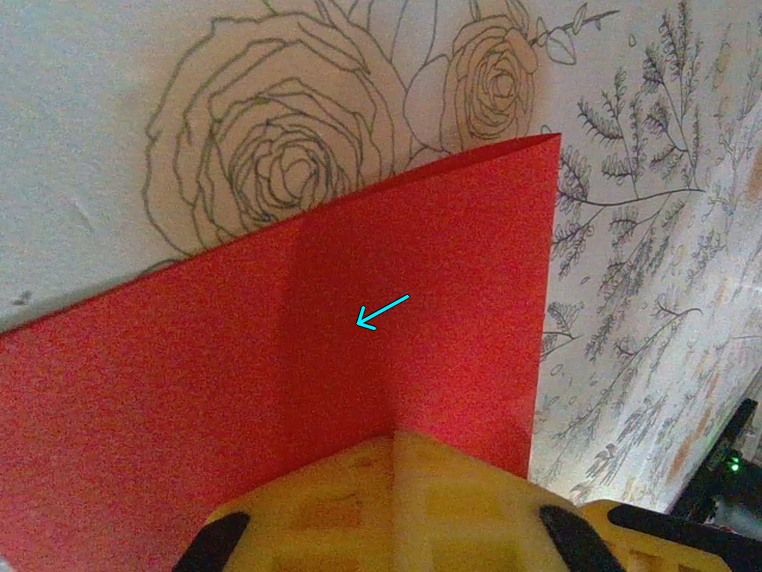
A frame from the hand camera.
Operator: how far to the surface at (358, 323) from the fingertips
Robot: 4 centimeters
